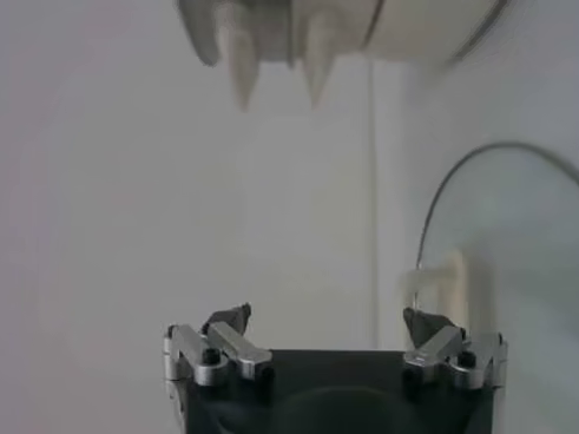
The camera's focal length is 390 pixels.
Can you tell me whether point 348,20 or point 380,308 is closer to the camera?
=> point 348,20
Figure out the depth difference between point 340,285 and the closer point 535,79
Use inches. Just the number.
=> 14.8
depth of point 228,142
Use inches. Just the number.
=> 23.9
How far from point 228,142 is point 340,285 in inches? Just the number.
=> 11.0
